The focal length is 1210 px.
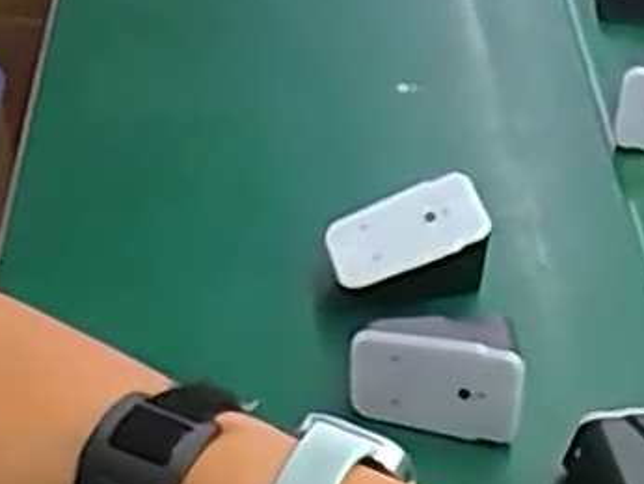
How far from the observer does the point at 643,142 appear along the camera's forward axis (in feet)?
2.086

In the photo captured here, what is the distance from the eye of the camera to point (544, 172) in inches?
24.99

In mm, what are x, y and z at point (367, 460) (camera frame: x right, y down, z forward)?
(15, 71, 388)

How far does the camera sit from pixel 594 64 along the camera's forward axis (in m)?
0.703

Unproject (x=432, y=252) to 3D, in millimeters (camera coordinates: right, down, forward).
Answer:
(48, 5, 522)

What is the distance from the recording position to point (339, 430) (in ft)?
1.294

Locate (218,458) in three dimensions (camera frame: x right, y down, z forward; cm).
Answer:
(-3.4, 7.1, 39.5)

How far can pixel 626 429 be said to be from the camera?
16.83 inches

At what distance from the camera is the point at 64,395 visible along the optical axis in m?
0.427

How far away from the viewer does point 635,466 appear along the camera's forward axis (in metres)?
0.425

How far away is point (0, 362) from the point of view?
438 millimetres

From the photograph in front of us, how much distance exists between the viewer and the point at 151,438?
0.390 m
